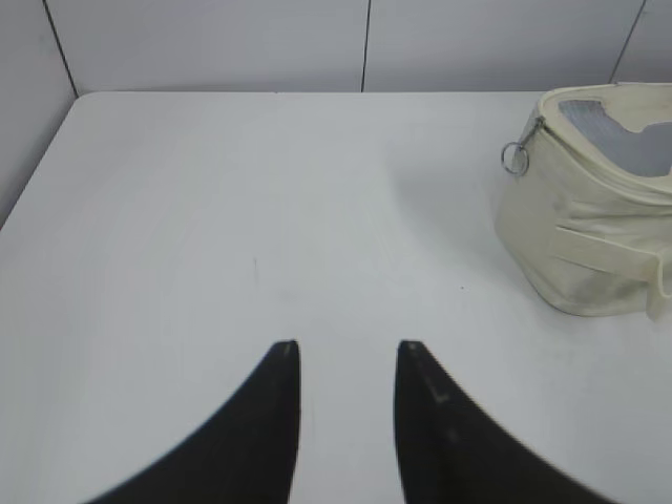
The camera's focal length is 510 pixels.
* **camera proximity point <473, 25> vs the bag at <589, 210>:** The bag at <589, 210>.
